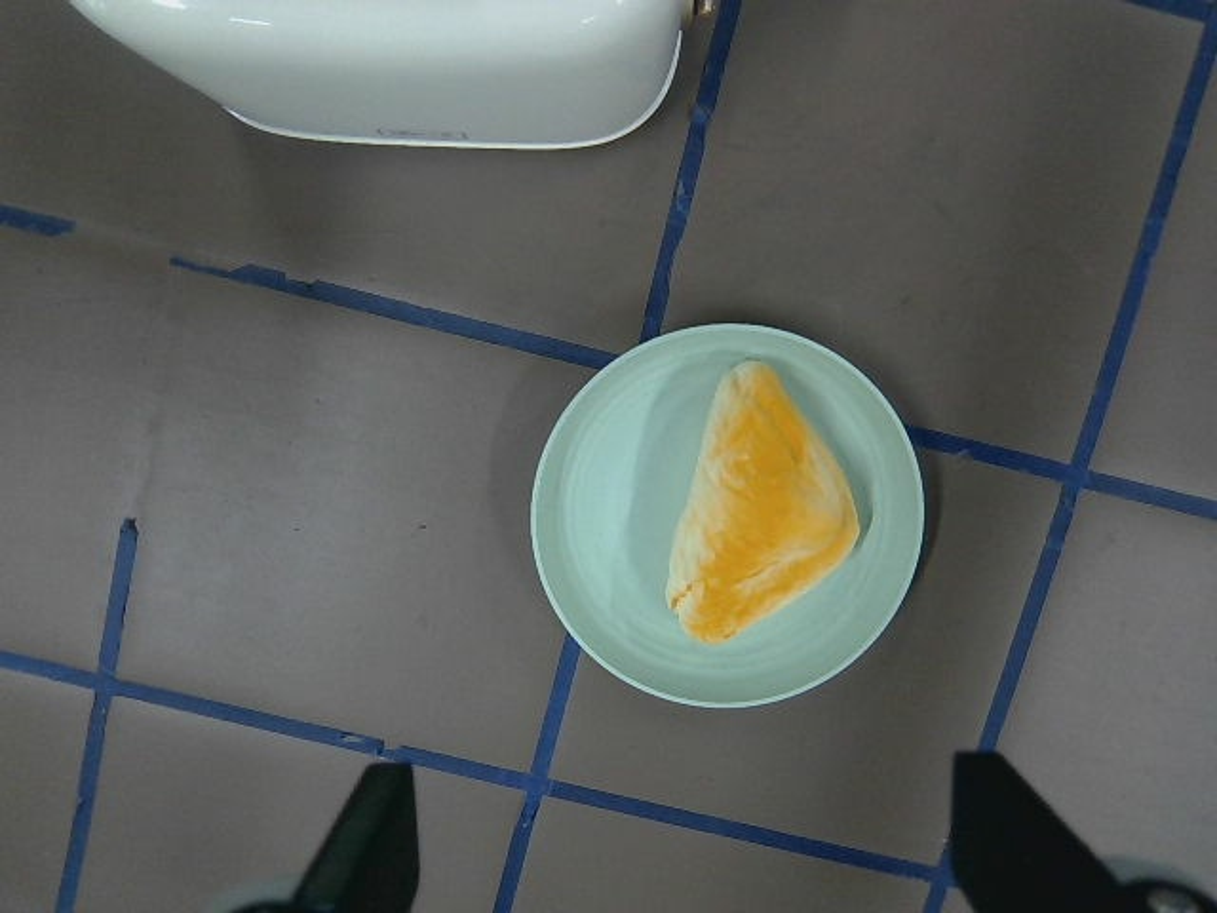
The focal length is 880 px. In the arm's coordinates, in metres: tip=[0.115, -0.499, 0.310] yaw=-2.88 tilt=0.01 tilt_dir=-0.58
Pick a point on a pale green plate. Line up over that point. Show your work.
Pale green plate: at (611, 514)
Where the gripper would land: (643, 518)
Gap right in the image ≈ -0.017 m
Gap up in the image ≈ 0.002 m
Image right, in the arm's axes = (cos(yaw), sin(yaw)) = (cos(-2.88), sin(-2.88)) = (-0.966, -0.259)
Image up, in the arm's axes = (-sin(yaw), cos(yaw)) = (0.259, -0.966)
Move = gap right * image right + gap up * image up = -0.017 * (-0.966, -0.259) + 0.002 * (0.259, -0.966) = (0.017, 0.002) m
Target = tip + move = (0.115, -0.499) + (0.017, 0.002) = (0.132, -0.497) m
Length of the move = sqrt(0.017^2 + 0.002^2) = 0.017 m
Already lined up (within 0.02 m)? 0.017 < 0.02, so yes
